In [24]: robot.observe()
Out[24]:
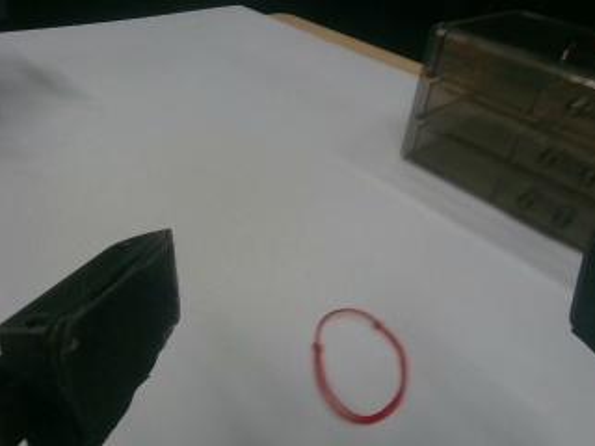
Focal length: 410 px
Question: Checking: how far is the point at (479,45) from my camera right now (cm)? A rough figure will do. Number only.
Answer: 25

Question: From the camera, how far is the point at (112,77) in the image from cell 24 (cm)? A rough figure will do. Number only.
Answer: 42

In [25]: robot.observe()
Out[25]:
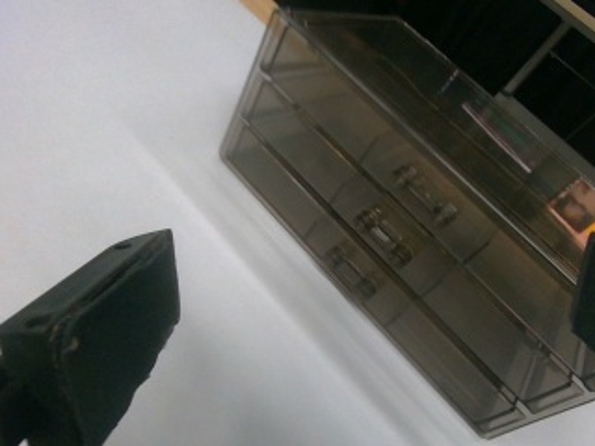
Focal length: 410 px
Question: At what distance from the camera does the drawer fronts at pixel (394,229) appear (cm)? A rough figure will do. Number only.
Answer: 20

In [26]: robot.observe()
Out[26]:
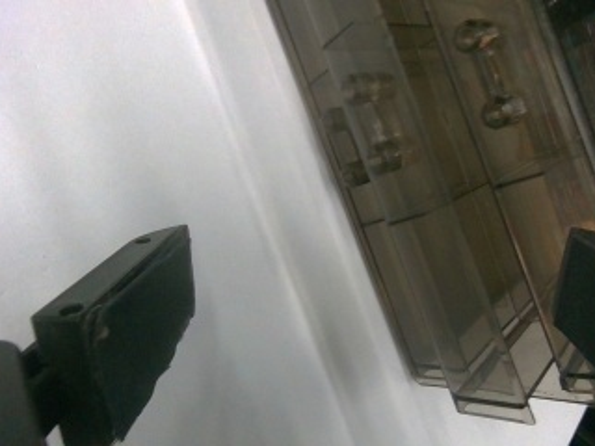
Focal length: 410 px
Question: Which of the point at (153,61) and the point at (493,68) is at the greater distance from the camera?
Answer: point at (153,61)

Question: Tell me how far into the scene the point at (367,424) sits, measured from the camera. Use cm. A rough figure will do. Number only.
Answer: 18

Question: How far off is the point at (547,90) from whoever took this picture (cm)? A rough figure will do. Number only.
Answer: 11

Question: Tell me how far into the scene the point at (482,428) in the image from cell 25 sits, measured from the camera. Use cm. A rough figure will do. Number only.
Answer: 22

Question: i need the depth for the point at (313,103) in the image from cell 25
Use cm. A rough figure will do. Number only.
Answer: 21

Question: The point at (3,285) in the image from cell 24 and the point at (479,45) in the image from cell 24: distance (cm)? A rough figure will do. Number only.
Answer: 30

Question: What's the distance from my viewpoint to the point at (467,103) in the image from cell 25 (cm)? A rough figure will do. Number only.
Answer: 28

